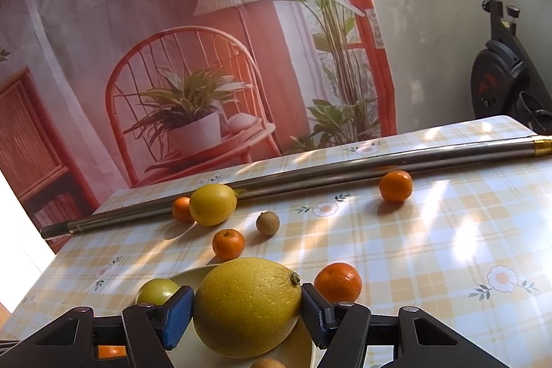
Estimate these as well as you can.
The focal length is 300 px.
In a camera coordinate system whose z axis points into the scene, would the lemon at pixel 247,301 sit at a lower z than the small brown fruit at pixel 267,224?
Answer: yes
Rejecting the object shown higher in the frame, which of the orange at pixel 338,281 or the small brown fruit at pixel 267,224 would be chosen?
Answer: the orange
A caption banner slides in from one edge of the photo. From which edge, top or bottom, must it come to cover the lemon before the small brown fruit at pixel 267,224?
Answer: bottom
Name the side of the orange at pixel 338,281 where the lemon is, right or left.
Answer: left
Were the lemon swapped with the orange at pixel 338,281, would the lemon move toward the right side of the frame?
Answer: yes
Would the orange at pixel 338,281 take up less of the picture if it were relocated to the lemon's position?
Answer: no
